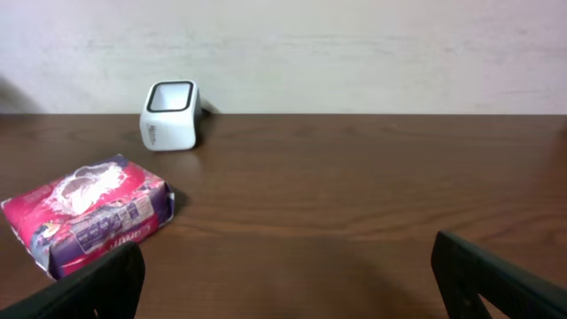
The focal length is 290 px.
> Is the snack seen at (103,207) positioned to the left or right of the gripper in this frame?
Left.
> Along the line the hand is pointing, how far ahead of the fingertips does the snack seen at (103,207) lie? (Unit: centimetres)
Something like 16 cm.
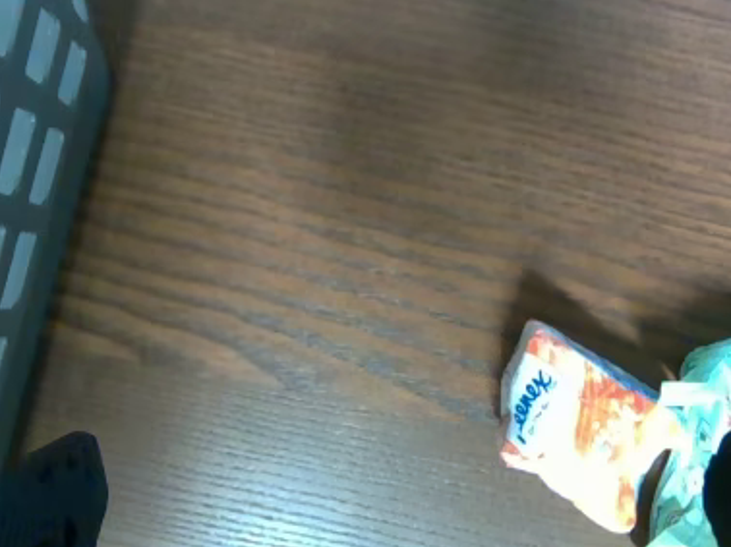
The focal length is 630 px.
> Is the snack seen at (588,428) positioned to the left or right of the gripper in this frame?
Right.
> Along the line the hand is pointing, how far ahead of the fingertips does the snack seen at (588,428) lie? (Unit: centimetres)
Something like 10 cm.
